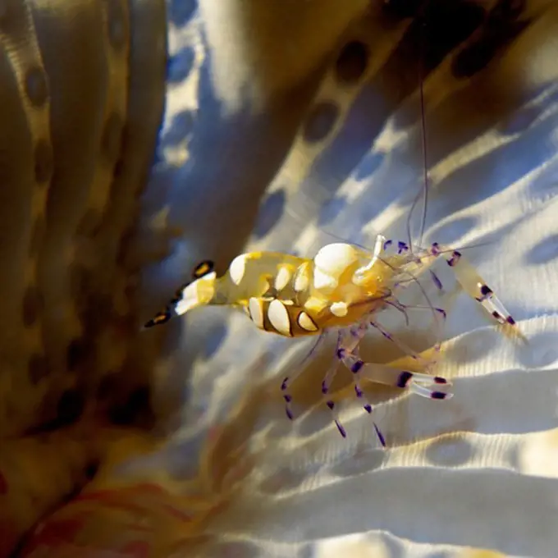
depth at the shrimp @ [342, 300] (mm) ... 73
